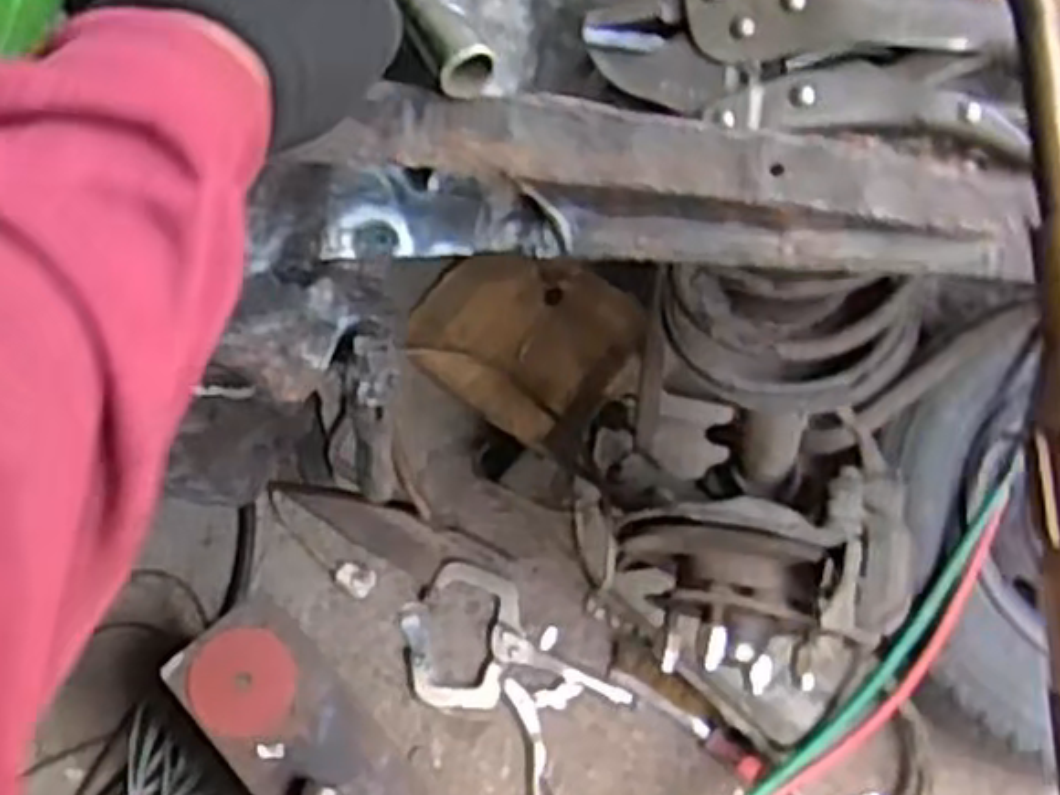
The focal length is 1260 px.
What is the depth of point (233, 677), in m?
1.16
